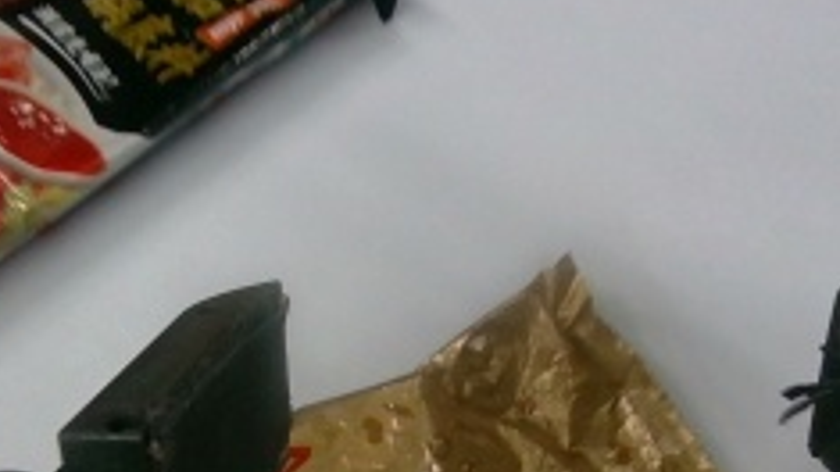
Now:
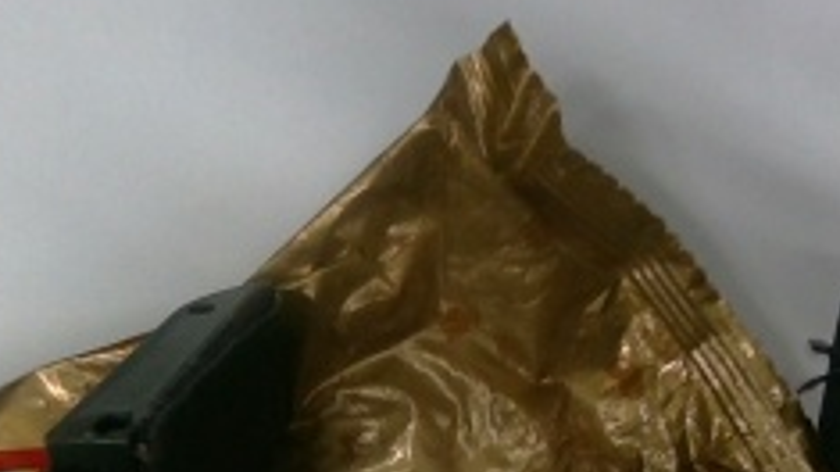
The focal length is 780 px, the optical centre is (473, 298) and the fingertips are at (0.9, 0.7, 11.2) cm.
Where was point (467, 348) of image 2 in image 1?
[531, 424]
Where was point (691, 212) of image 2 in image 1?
[668, 368]
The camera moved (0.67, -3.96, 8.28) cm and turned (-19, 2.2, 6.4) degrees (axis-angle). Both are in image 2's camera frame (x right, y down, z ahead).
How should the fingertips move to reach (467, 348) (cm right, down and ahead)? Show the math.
Same point in image 1: (531, 424)
Lens distortion: small
Without the rotation = (531, 424) rotated by (19, -2.2, -6.4) degrees = (500, 158)
Disparity in y = 158 - 348 = -190 px
Pixels from centre = 158 - 298 = -140 px
Depth = (focal length * move down - pixels from centre * move ahead) / disparity = (780 * (-3.96) - (-140) * 8.28) / (-190) = (-3088.8 - (-1159.2)) / (-190) = -1929.6 / (-190) = 10.2 cm
Right of the camera = (x - centre x) * depth / focal length = (467 - 473) * 10.2 / 780 = -0.1 cm
Down from the camera = (y - centre y) * depth / focal length = (348 - 298) * 10.2 / 780 = 0.7 cm
From the fingertips = (right, down, depth) - fingertips = (-0.1, 0.7, 10.2) - (0.9, 0.7, 11.2) = (-1.0, 0.0, -1.0) cm
Is that point where the fingertips would close? yes
